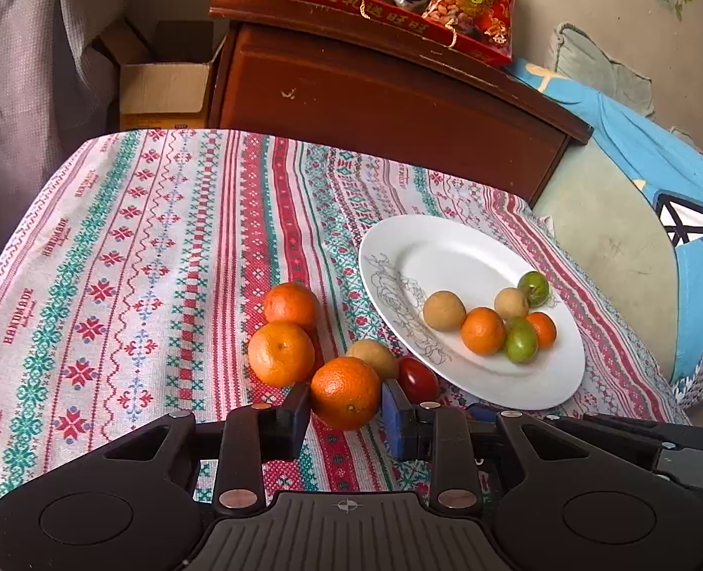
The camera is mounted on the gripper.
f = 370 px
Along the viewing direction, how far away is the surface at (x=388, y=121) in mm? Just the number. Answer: 380
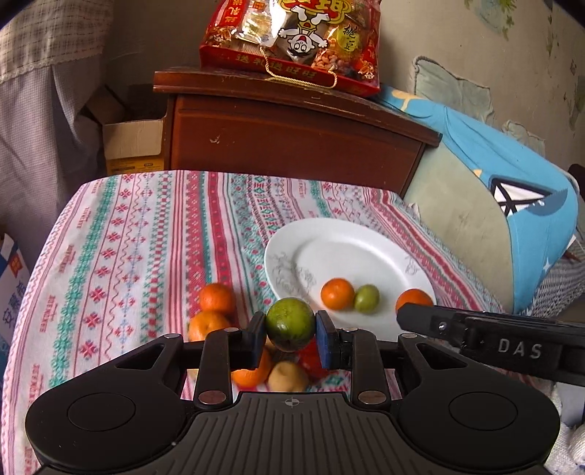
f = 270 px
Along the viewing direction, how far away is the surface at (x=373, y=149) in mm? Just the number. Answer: 436
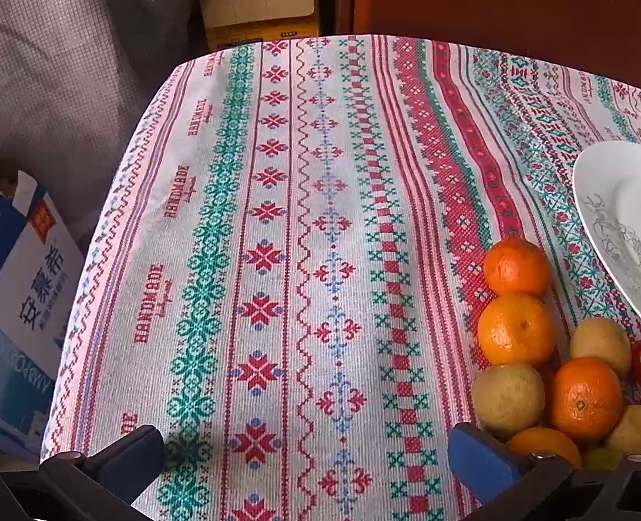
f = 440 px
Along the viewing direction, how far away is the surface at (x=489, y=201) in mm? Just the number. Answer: 225
